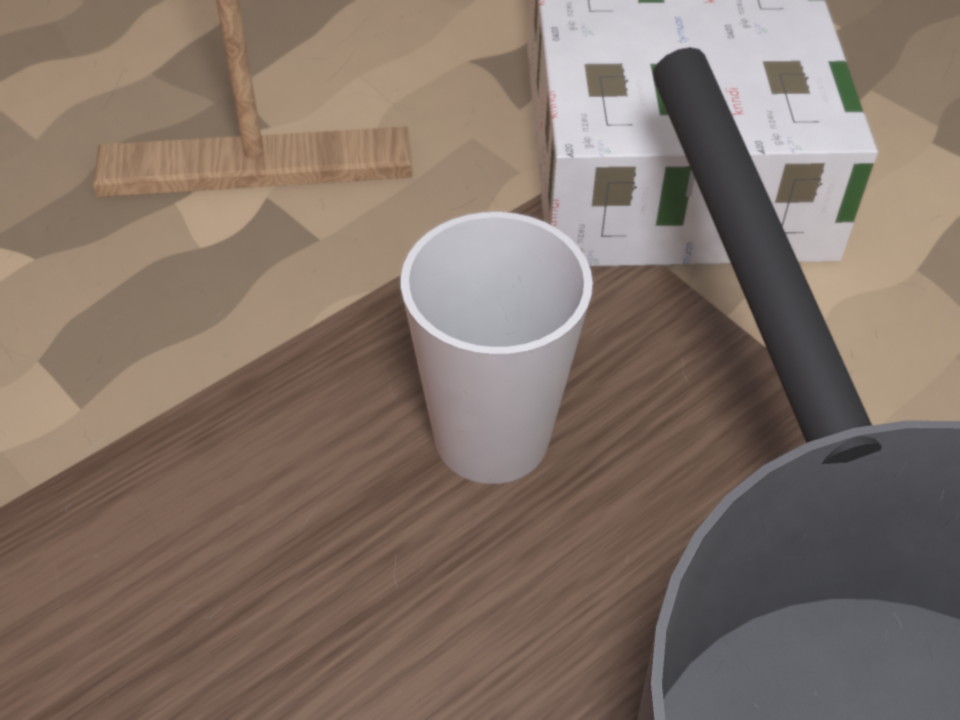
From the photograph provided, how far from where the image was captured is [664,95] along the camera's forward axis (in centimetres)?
48.0

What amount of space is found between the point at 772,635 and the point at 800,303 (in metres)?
0.136

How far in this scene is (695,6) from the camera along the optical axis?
0.619m

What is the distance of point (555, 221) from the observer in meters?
0.580

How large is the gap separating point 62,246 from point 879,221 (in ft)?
1.334

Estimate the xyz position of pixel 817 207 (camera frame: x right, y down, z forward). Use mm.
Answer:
(157, -71, 579)

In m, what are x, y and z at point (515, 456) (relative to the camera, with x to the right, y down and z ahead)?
(0.014, 0.039, 0.510)

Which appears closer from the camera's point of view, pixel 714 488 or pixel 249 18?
pixel 714 488

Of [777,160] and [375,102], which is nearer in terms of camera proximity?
[777,160]

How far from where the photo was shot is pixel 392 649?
47.9 centimetres

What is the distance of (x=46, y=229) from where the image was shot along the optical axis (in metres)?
0.619

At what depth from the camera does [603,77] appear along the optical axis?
1.914ft

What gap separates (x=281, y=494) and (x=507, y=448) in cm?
9.9

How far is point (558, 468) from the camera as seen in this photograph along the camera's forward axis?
53.2cm

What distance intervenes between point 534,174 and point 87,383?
247 millimetres

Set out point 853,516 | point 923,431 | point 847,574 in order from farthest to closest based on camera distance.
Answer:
point 847,574 > point 853,516 > point 923,431

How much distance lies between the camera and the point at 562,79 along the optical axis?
22.92 inches
